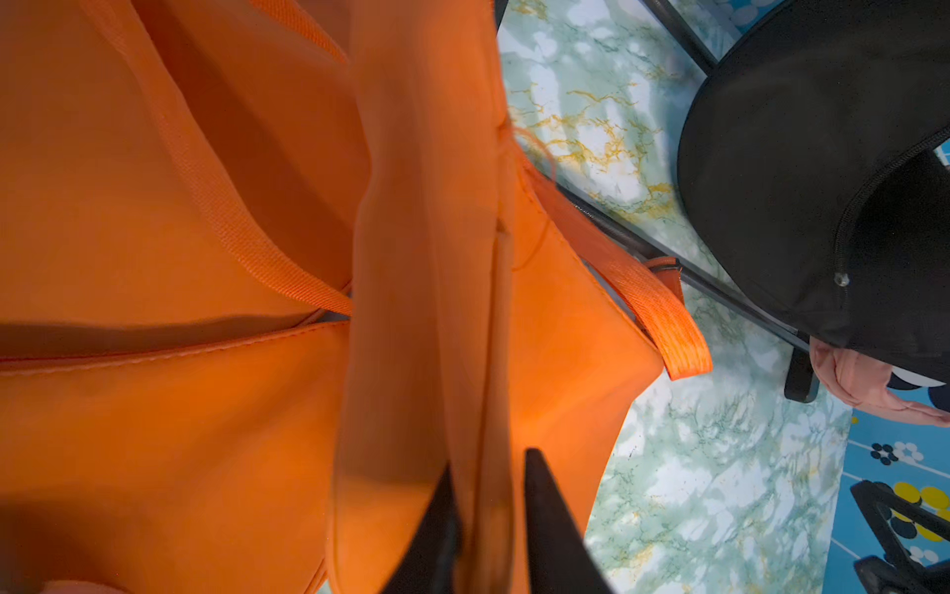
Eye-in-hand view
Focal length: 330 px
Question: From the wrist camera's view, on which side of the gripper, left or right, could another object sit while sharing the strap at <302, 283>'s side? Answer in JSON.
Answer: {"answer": "left"}

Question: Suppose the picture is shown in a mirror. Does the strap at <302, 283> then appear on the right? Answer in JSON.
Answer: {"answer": "yes"}

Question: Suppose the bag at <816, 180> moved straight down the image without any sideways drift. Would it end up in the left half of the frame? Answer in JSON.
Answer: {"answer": "no"}

